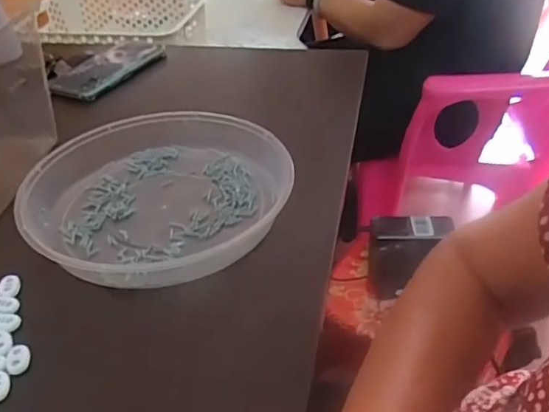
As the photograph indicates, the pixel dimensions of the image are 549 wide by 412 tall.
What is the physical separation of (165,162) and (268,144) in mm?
113

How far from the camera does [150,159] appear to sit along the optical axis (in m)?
0.573

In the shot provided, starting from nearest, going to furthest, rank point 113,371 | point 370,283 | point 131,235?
1. point 113,371
2. point 131,235
3. point 370,283

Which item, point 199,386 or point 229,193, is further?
point 229,193

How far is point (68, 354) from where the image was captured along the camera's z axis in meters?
0.392

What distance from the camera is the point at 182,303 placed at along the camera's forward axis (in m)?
0.422

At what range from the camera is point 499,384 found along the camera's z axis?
18.23 inches

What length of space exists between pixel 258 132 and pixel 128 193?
0.139 meters

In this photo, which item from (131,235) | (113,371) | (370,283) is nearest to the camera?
(113,371)

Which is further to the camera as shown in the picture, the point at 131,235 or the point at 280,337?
the point at 131,235

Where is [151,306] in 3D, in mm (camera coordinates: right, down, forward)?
(-95, 77, 419)

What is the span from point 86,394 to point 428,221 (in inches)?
24.51

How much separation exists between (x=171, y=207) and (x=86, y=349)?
0.158 meters

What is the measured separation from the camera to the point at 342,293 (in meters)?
0.831

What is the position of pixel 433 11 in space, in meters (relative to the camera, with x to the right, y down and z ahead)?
(0.299, -0.365, 1.052)

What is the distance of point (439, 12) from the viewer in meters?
1.059

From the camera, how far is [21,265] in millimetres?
454

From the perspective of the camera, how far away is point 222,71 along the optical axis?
800mm

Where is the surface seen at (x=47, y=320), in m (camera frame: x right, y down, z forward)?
(-0.170, 0.086, 0.408)

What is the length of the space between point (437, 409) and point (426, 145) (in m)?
0.826

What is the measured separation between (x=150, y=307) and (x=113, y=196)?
150 mm

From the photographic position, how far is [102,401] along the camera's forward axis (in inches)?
15.51
